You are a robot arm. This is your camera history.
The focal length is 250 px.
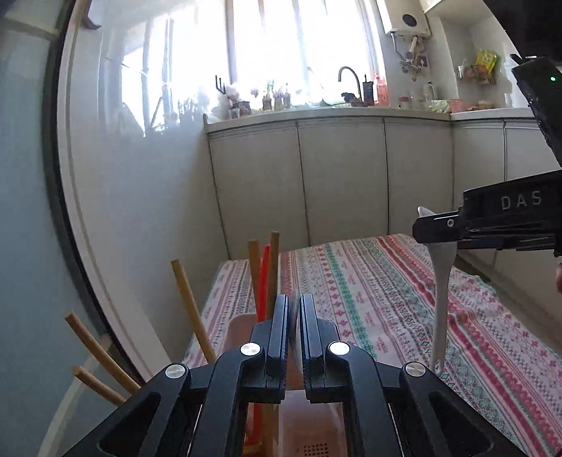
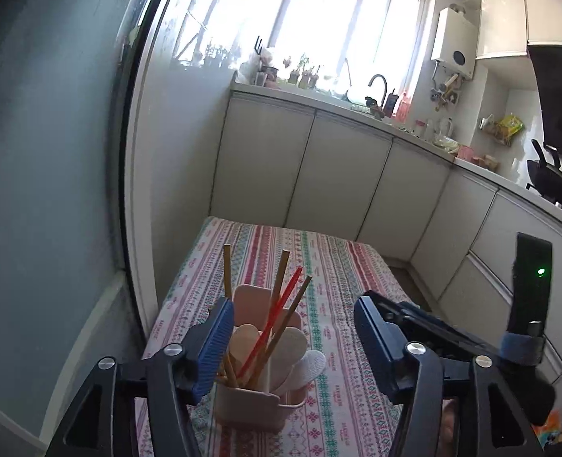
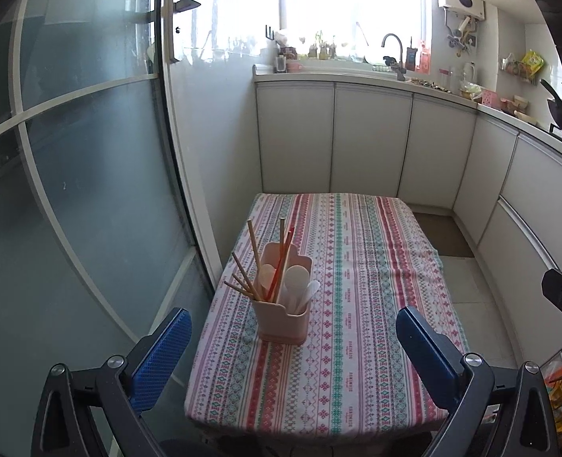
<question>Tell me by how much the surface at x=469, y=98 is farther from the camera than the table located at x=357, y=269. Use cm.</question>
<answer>39.3 cm.</answer>
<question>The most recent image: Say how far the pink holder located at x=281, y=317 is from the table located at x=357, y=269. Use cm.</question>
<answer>29.8 cm.</answer>
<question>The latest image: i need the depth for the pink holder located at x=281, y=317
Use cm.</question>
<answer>39.8 cm.</answer>
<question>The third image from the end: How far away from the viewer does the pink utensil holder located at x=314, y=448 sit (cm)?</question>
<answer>17.8 cm.</answer>
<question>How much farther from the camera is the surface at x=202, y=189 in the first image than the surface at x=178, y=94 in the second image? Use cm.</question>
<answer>41.3 cm.</answer>
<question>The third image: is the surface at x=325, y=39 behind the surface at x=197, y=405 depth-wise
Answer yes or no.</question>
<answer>Yes.</answer>
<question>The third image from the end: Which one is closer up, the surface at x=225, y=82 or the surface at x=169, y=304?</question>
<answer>The surface at x=169, y=304.</answer>
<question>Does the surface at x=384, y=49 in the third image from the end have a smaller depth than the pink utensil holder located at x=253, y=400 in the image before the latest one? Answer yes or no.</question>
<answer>No.</answer>
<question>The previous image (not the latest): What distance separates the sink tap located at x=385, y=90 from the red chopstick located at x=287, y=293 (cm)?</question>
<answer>153.6 cm.</answer>
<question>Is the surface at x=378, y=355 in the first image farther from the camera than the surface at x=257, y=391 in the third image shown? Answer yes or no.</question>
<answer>No.</answer>
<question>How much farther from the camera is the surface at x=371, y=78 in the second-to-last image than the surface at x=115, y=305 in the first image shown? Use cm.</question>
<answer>93.7 cm.</answer>
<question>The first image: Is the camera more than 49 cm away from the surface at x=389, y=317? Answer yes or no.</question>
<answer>No.</answer>
